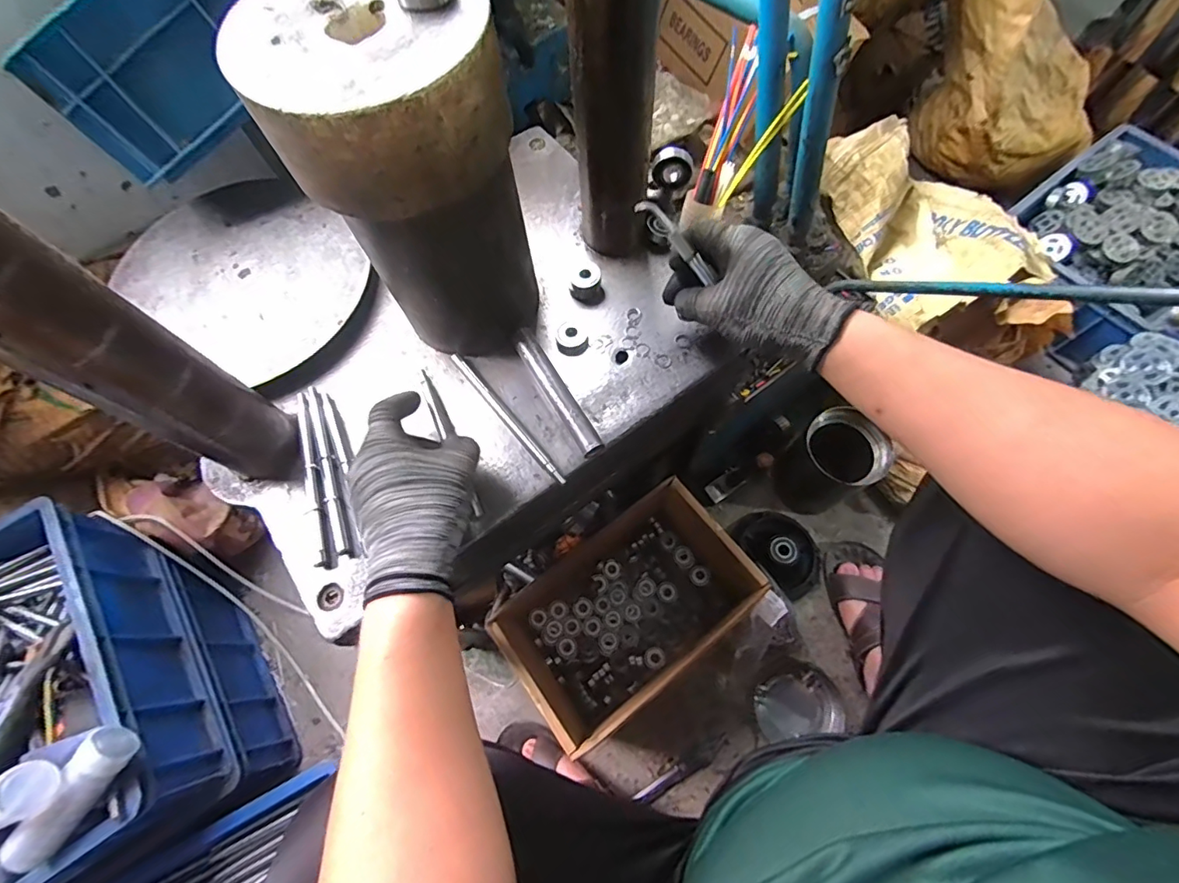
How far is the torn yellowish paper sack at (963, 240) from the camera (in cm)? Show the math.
Endpoints: (828, 144), (1051, 342)
Real size ≈ 47.4 cm
Apparent size = √((1051 − 828)² + (342 − 144)²) = 298 px
Focal length ≈ 510 px
Distance from the camera = focal length × real size / apparent size = 510 × 47.4 / 298 = 81.1 cm
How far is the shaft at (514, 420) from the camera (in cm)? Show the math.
Endpoints: (454, 354), (563, 483)
Real size ≈ 15.1 cm
Apparent size = √((563 − 454)² + (483 − 354)²) = 169 px
Distance from the camera = focal length × real size / apparent size = 510 × 15.1 / 169 = 45.6 cm
